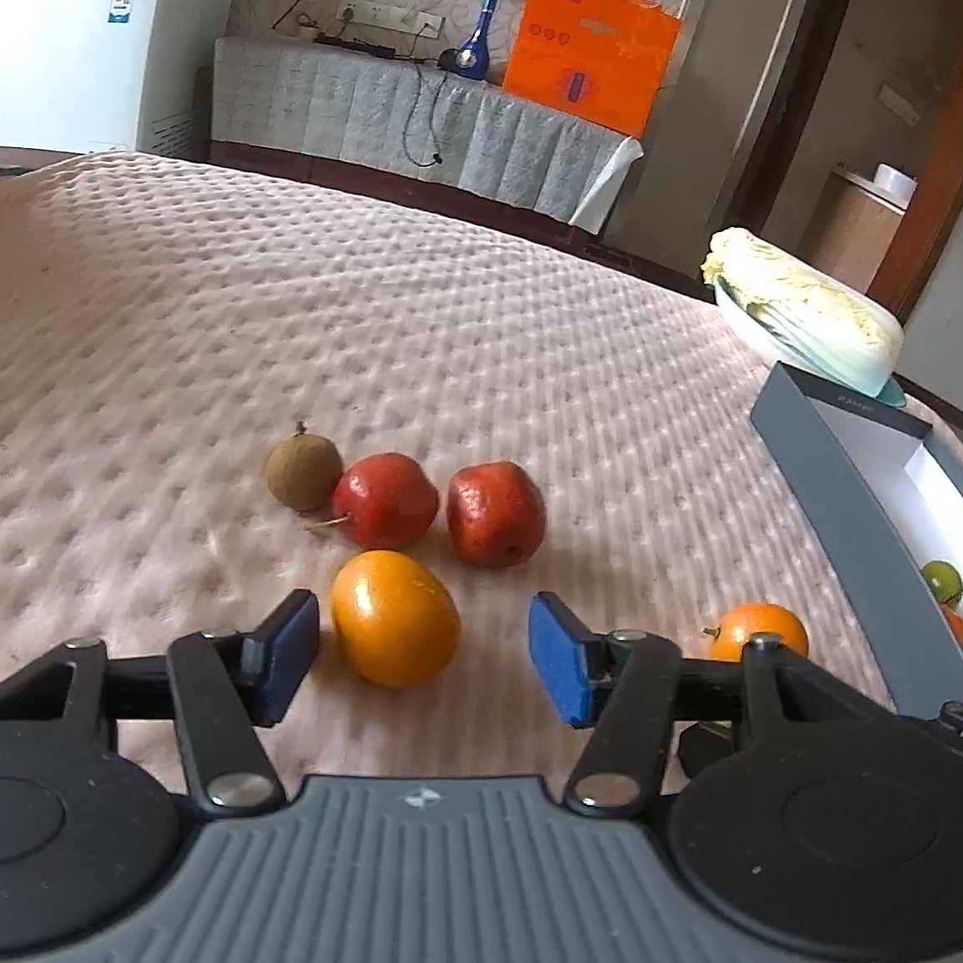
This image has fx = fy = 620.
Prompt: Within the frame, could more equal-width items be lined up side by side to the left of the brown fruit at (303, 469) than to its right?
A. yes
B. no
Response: B. no

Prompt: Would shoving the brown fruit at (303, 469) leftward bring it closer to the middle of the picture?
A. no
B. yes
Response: A. no

